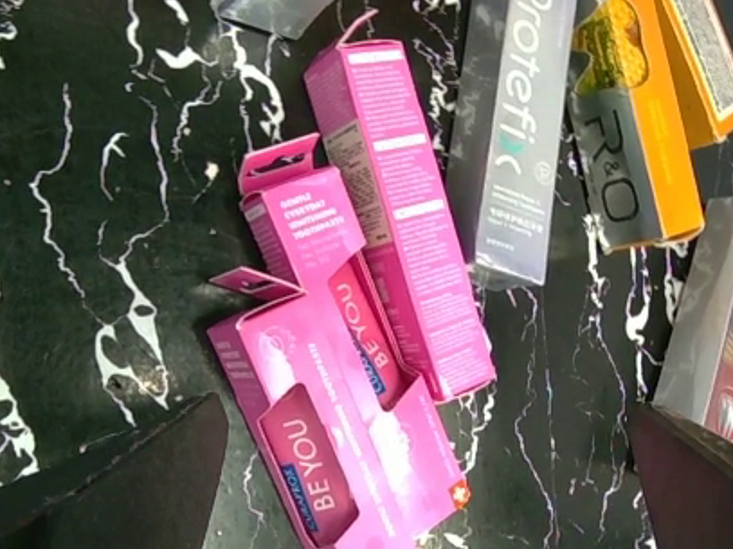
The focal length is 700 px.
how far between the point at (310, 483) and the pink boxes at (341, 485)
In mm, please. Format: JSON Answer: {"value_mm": 14}
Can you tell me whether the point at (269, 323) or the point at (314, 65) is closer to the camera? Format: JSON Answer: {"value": "point at (269, 323)"}
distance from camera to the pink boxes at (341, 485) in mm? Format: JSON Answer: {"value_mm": 286}
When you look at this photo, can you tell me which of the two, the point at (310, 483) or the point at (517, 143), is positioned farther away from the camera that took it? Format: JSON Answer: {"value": "point at (517, 143)"}
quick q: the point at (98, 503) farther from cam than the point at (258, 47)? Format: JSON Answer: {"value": false}
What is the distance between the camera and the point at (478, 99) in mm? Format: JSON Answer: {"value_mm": 352}
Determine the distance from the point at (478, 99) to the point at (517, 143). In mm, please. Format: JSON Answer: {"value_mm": 31}
